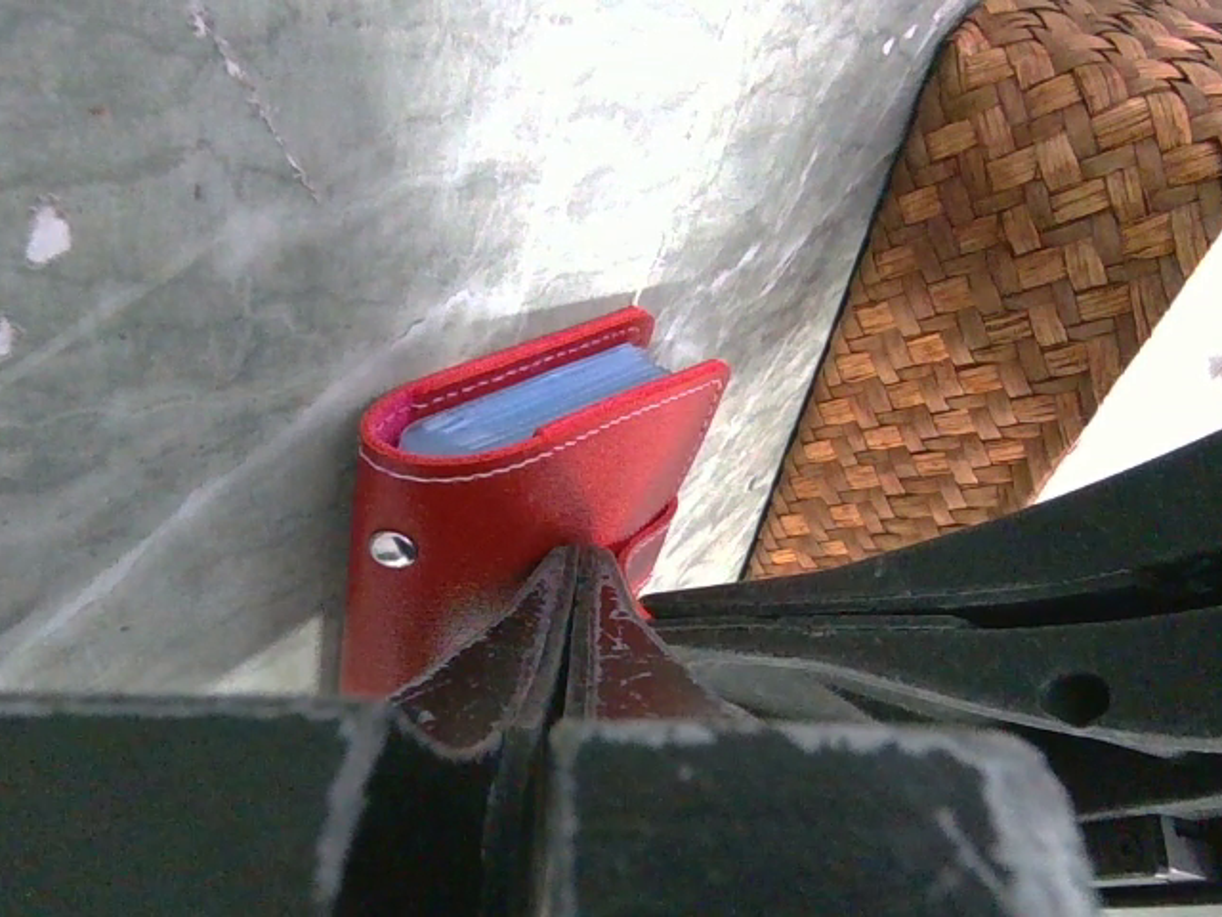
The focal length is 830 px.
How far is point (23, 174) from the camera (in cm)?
6.7
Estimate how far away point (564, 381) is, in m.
0.139
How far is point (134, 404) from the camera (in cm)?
8.6
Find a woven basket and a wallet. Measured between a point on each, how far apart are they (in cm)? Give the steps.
Woven basket: at (1114, 109), depth ≈ 18.6 cm
Wallet: at (463, 516), depth ≈ 11.6 cm
Difference across the image ≈ 16.2 cm
Depth difference = 18.6 - 11.6 = 7.0 cm
Straight-line distance = √(difference across the image² + depth difference²) = √(16.2² + 7.0²) = 17.6 cm
